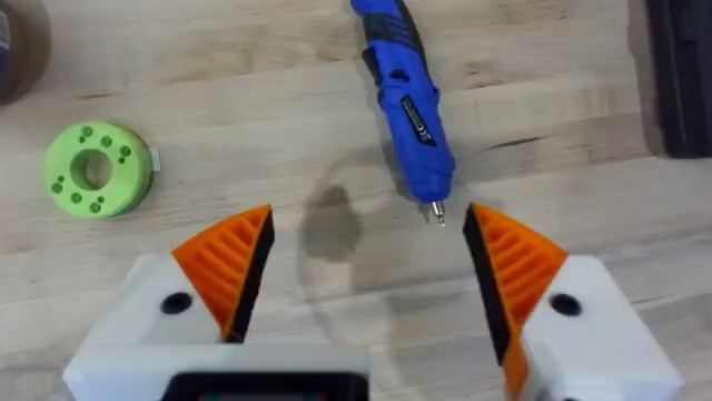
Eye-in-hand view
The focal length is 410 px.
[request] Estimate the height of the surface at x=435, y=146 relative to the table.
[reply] 4.4 centimeters
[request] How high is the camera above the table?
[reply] 39.5 centimeters
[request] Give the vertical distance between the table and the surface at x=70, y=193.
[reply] 2.1 centimeters
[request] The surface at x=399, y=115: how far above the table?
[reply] 3.9 centimeters
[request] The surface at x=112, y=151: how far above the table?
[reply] 2.1 centimeters
